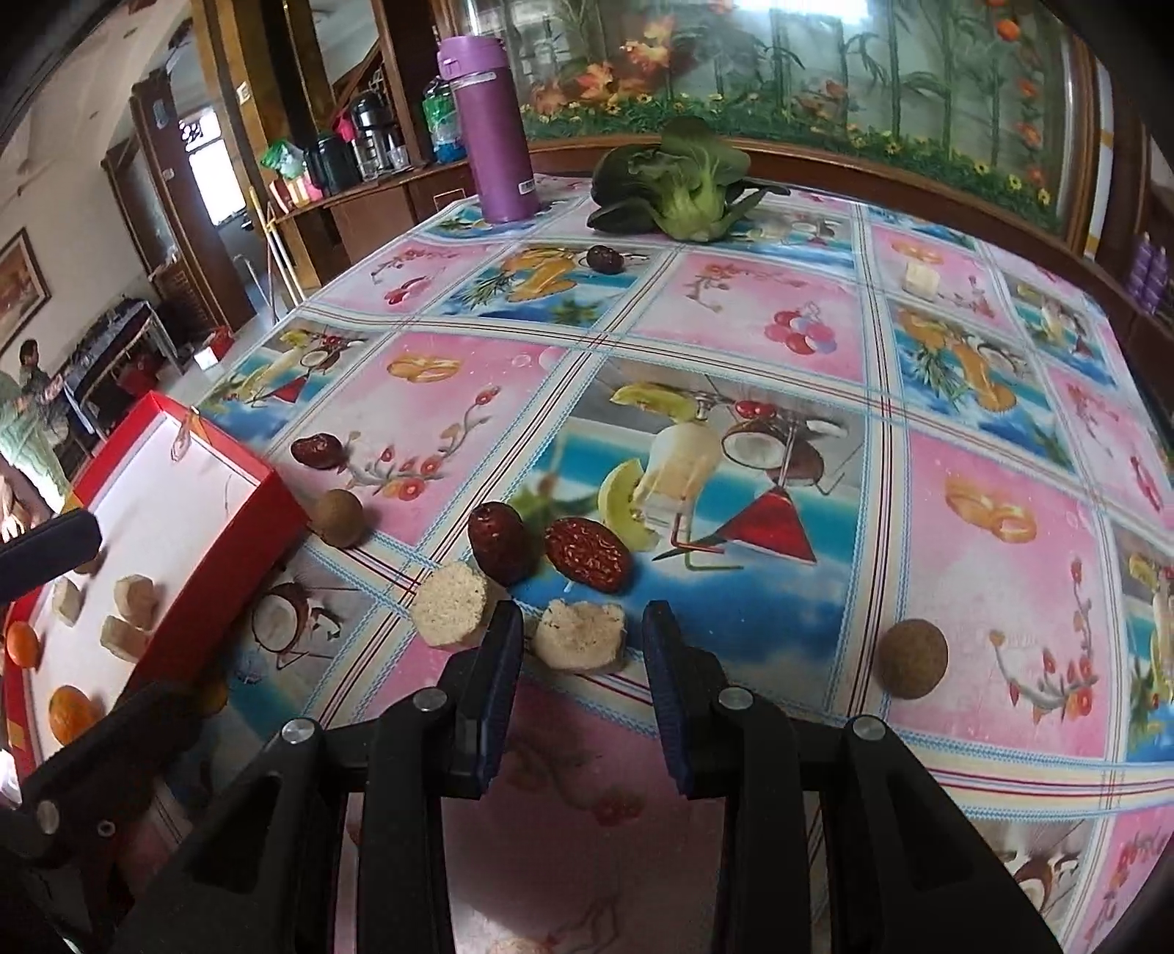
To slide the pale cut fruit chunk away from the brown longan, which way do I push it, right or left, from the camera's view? left
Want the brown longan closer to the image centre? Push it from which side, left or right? right
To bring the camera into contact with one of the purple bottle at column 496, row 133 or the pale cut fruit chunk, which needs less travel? the pale cut fruit chunk
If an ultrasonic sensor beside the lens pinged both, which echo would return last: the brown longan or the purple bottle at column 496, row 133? the purple bottle
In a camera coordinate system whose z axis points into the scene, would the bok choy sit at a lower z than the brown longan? no
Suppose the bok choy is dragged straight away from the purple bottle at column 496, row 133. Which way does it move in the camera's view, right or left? right
